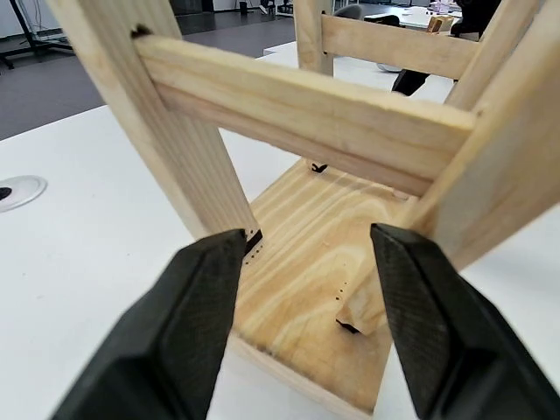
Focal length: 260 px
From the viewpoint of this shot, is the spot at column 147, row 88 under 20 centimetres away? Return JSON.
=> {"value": true}
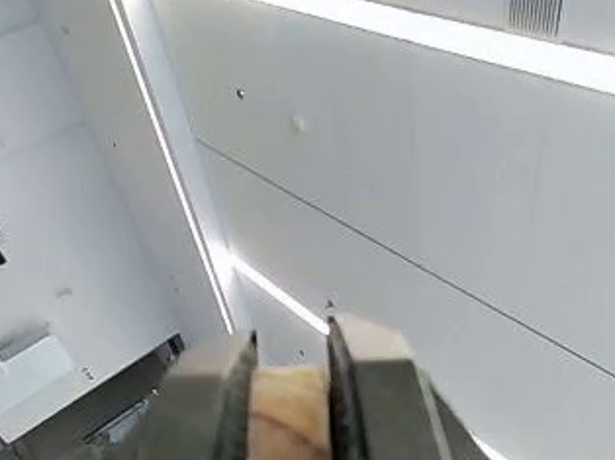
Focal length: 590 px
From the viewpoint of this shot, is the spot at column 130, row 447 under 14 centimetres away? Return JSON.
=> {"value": true}
